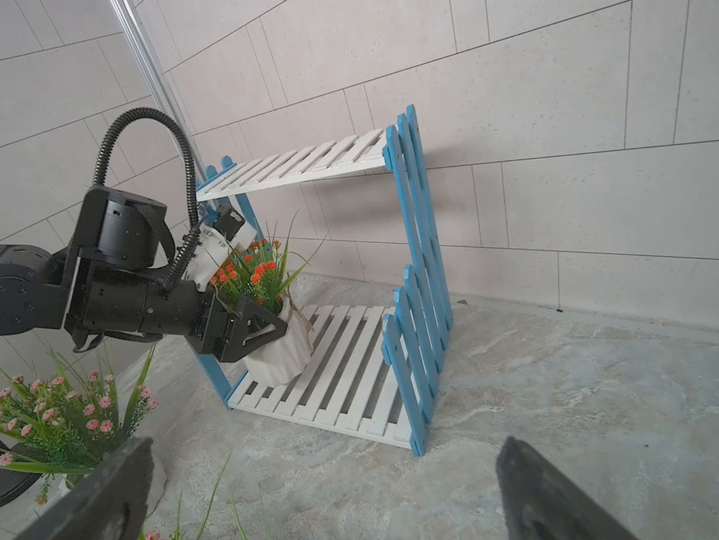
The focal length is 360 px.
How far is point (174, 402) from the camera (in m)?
0.601
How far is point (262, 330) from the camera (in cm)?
44.8
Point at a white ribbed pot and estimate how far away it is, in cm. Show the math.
Position in the image: (277, 361)
Edge pixels: (260, 383), (305, 318)
Apparent span = sqrt((305 - 260)**2 + (383 - 318)**2) = 79 px
True span ~ 10.7 cm
Depth = focal length * true span / apparent span = 360 * 10.7 / 79 = 48.8 cm
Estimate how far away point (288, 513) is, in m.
0.384
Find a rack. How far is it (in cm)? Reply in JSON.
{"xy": [366, 388], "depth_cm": 48.4}
